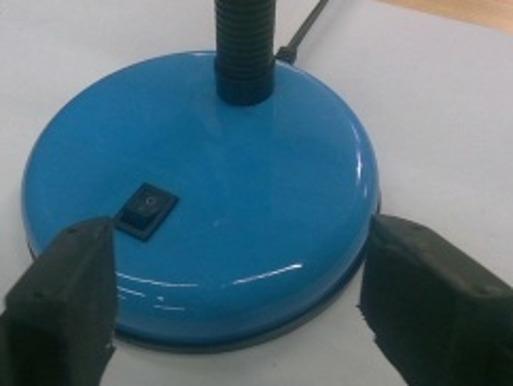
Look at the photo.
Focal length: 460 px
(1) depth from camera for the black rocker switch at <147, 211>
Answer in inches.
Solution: It's about 6.2 inches away.
